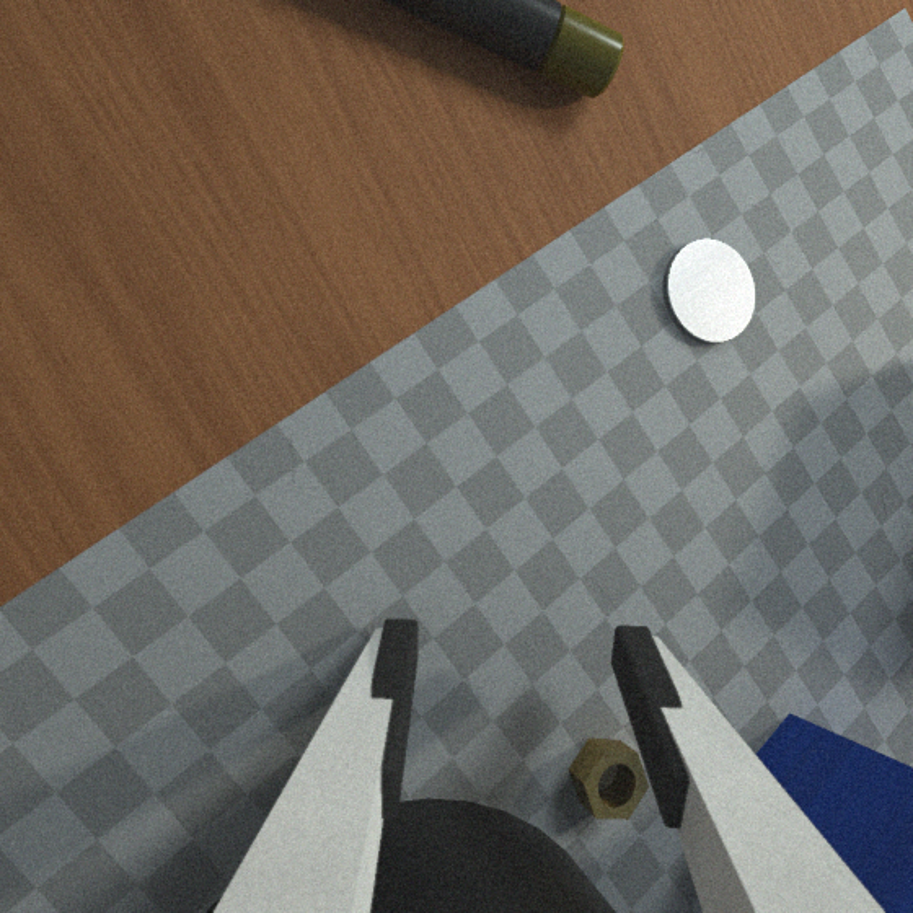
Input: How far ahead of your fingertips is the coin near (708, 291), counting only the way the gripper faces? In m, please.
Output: Roughly 0.047 meters
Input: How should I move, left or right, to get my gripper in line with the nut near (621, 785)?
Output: Right
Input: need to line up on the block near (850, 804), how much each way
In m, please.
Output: Right by 0.064 meters; down by 0.031 meters
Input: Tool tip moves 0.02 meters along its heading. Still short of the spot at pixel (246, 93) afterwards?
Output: Yep
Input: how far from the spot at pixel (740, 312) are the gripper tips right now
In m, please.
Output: Roughly 0.090 meters
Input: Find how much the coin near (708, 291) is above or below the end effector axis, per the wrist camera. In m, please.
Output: Up by 0.059 meters
